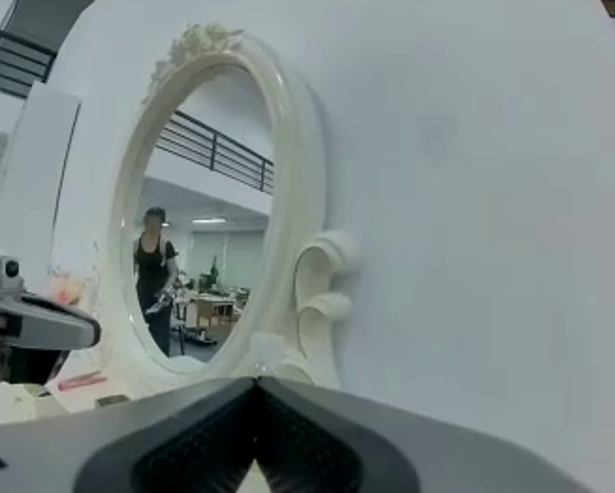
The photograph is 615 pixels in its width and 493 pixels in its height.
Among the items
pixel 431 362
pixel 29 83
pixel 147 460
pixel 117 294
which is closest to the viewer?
pixel 147 460

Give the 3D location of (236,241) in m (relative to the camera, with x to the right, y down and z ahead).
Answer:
(-0.107, -0.007, 0.418)

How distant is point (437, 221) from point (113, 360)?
0.65m

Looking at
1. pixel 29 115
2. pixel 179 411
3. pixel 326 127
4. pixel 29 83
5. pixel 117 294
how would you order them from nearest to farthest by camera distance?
pixel 179 411 → pixel 326 127 → pixel 117 294 → pixel 29 115 → pixel 29 83

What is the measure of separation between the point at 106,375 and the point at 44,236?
2.950ft

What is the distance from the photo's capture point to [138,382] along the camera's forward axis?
0.43 meters

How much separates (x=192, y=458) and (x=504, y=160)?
0.33 metres

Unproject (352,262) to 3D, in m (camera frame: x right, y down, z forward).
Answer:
(0.049, 0.017, 0.308)

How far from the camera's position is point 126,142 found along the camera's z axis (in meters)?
0.55

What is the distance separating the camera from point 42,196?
0.93 meters

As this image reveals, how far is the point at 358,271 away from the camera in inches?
12.57

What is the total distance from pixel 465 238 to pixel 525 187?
7.9 cm

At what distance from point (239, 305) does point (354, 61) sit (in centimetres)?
37.0

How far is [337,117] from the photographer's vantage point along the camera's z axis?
348mm

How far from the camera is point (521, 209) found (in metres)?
0.25

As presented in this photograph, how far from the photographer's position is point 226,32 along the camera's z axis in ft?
1.33

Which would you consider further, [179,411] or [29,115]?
[29,115]

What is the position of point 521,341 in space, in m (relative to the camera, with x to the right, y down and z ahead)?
(0.203, 0.088, 0.235)

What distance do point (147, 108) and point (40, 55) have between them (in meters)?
3.90

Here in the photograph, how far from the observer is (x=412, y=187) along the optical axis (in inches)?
11.83

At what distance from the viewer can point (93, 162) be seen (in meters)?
0.78

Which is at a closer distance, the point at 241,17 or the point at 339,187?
the point at 339,187

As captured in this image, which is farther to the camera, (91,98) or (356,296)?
(91,98)
